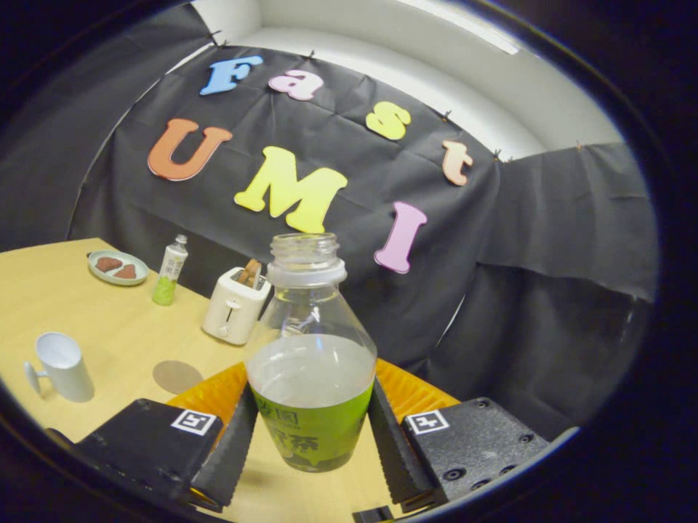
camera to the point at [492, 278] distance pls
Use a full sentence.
Seen from the camera, the point at [492, 278] lies at a depth of 35.5 inches.

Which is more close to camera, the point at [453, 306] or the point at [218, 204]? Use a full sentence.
In the depth comparison of the point at [453, 306] and the point at [218, 204], the closer one is the point at [218, 204].

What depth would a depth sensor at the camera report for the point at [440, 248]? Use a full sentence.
The camera's distance to the point at [440, 248] comes out to 38.2 inches.

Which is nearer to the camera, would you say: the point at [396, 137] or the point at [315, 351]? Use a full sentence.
The point at [396, 137] and the point at [315, 351] differ in depth, and the closer of them is the point at [315, 351].

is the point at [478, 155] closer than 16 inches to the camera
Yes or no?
no

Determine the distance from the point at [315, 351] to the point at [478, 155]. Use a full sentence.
The segment joining the point at [315, 351] and the point at [478, 155] has a length of 53.7 inches.

